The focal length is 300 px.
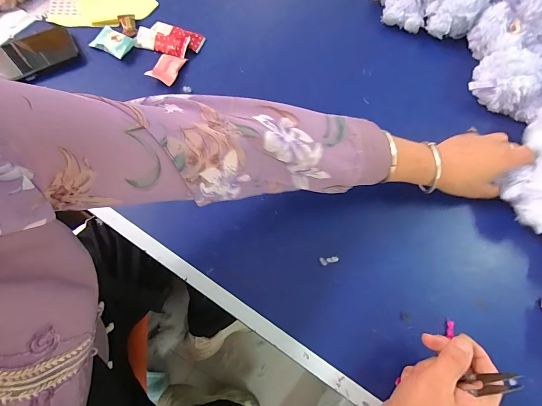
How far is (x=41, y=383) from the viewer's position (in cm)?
24.1

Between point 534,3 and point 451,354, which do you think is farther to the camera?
point 534,3

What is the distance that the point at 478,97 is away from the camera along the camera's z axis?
0.500 m

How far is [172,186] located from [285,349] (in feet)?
0.788

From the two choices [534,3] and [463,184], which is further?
[534,3]

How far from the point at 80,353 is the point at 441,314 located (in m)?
0.403

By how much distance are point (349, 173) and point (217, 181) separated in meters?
0.147

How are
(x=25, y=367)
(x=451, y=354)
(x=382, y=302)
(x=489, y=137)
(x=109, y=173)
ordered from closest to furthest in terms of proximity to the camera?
(x=109, y=173) < (x=25, y=367) < (x=451, y=354) < (x=382, y=302) < (x=489, y=137)

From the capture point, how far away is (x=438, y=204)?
42.1 centimetres

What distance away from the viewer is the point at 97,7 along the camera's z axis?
1.676 ft

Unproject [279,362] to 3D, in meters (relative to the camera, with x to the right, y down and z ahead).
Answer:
(0.022, 0.436, 0.831)

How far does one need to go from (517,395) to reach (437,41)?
0.543m

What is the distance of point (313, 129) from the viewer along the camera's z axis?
0.302m

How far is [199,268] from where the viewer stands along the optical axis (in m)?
0.379

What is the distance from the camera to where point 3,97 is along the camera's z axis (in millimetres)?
167

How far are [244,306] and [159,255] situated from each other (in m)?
0.126

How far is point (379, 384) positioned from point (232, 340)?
1.901ft

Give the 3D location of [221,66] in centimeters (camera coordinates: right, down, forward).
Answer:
(-8.7, -24.3, 52.9)

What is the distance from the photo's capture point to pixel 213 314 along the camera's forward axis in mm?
726

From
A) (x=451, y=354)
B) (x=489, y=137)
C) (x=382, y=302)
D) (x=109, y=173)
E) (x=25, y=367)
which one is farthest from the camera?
(x=489, y=137)

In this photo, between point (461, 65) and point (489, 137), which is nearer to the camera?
point (489, 137)

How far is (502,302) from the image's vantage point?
395 mm

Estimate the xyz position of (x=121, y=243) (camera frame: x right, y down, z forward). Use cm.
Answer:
(-25.3, 6.8, 50.2)
